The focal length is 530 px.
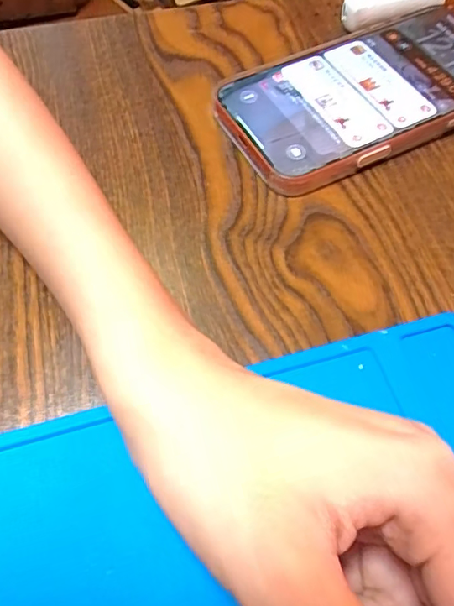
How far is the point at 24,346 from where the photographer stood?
0.211 metres

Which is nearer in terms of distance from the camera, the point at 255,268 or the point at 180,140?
the point at 255,268

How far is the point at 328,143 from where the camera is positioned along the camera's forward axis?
257 mm

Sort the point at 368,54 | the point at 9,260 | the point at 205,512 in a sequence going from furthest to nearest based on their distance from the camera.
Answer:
the point at 368,54
the point at 9,260
the point at 205,512

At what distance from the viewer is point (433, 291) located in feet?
0.750

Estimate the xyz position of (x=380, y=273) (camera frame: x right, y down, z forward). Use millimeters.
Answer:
(68, -13, 234)

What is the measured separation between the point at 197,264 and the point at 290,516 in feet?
0.426

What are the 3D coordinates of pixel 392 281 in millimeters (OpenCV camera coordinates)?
(72, -9, 231)

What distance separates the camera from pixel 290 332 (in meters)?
0.218

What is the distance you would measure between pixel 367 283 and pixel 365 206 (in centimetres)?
4.2

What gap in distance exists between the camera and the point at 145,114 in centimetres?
28.0

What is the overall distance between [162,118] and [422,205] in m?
0.140

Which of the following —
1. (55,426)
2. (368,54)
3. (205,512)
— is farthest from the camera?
(368,54)

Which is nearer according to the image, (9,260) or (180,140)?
(9,260)

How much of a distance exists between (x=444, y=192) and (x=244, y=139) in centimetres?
10.2

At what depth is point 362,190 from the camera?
25.6cm

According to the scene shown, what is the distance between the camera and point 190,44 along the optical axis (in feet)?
1.028

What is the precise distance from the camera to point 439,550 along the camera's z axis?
0.409 feet

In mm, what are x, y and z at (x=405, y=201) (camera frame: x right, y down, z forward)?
(86, -49, 254)

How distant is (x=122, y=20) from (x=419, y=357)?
0.268 meters

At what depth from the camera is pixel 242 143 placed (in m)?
0.265

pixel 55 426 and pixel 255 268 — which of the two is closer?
pixel 55 426

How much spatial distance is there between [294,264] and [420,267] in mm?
56
